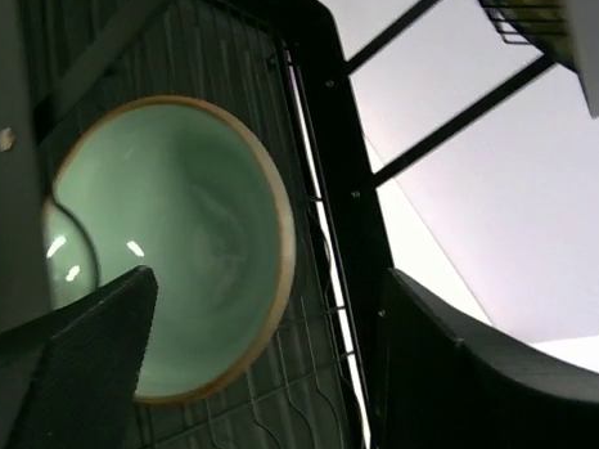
[request] Is the spot at x=179, y=377 further back in the scene than the spot at x=512, y=35? Return JSON.
[reply] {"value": false}
[request] Tell me which of the spot at x=333, y=264 and the spot at x=517, y=23 sits nearer to the lens. Return JSON.
[reply] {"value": "spot at x=517, y=23"}
[request] Please verify whether the lens is less than 30 centimetres from the spot at x=539, y=107. Return JSON.
[reply] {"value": false}
[request] What distance is the spot at x=492, y=148 from the camera at in centimeters? Roughly is fine. Return JSON.
[reply] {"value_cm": 66}
